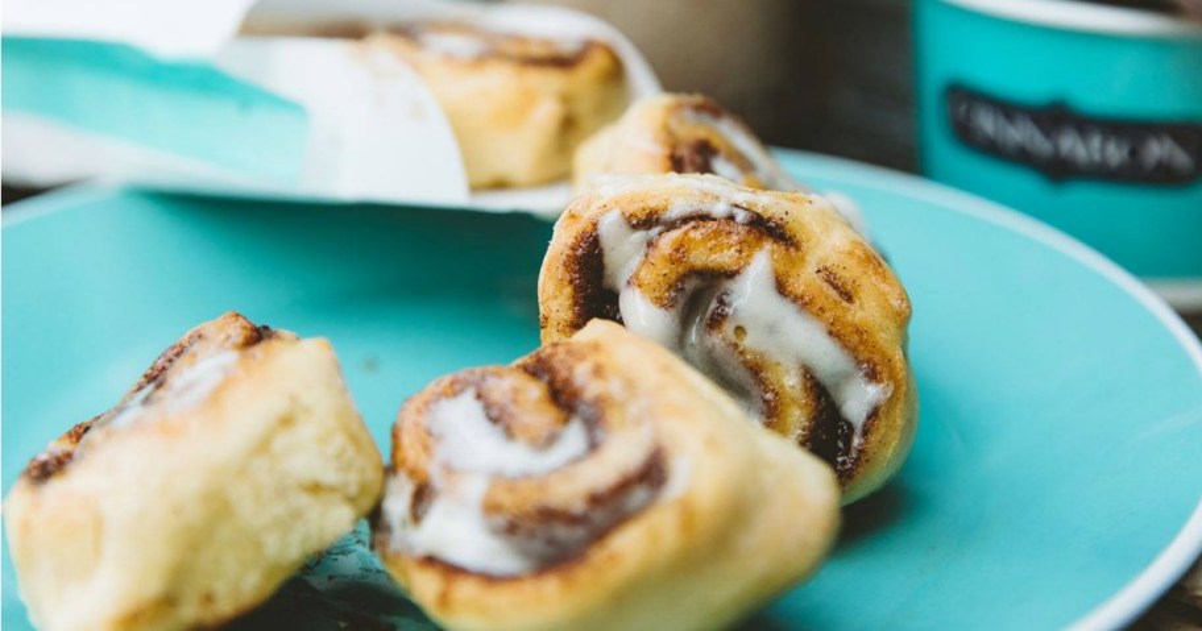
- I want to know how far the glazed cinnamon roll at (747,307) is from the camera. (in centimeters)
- about 24.4cm
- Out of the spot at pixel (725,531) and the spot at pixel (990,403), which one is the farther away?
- the spot at pixel (990,403)
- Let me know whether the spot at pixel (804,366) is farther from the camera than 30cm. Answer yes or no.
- no
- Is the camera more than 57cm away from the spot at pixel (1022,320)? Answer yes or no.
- no
